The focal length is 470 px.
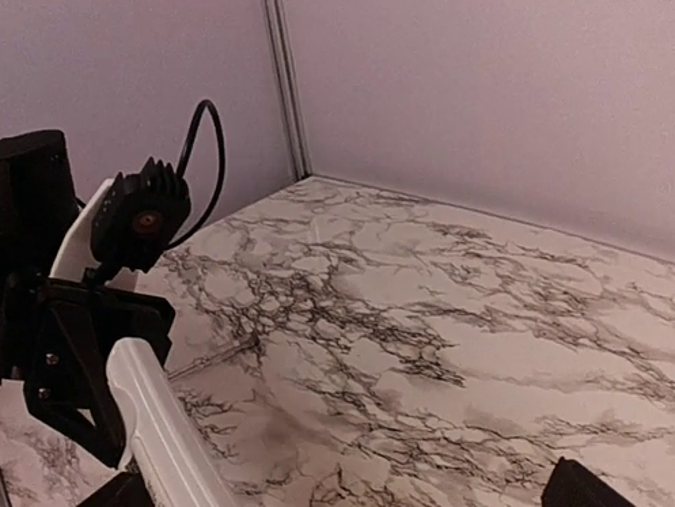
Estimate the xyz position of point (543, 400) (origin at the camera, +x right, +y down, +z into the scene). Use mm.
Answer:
(178, 126, 364)

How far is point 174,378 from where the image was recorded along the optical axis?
1.497 feet

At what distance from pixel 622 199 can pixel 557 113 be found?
14.6cm

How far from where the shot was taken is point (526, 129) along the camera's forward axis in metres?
0.617

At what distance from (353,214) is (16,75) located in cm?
58.3

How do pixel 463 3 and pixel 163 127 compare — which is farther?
pixel 163 127

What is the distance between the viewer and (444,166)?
74.8 centimetres

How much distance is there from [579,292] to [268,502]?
394 millimetres

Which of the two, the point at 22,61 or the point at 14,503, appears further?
the point at 22,61

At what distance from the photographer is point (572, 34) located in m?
0.506

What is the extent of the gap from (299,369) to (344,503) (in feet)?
0.528

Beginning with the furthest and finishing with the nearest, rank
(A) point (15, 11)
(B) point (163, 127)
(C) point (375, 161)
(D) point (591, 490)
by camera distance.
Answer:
(C) point (375, 161) > (B) point (163, 127) > (A) point (15, 11) > (D) point (591, 490)

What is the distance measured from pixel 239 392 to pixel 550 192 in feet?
1.643

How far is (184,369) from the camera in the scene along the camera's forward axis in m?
0.466

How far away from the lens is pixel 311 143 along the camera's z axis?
3.143ft

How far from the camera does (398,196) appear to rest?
0.788 metres

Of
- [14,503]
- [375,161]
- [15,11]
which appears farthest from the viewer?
[375,161]

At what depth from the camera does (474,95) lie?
654 millimetres

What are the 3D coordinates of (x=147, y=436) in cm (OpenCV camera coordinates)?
(-7.4, 7.0, 16.1)

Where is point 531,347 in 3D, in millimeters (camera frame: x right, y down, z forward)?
(189, 90, 423)

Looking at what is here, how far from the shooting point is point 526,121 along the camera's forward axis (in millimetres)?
612

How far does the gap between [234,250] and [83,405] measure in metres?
0.506
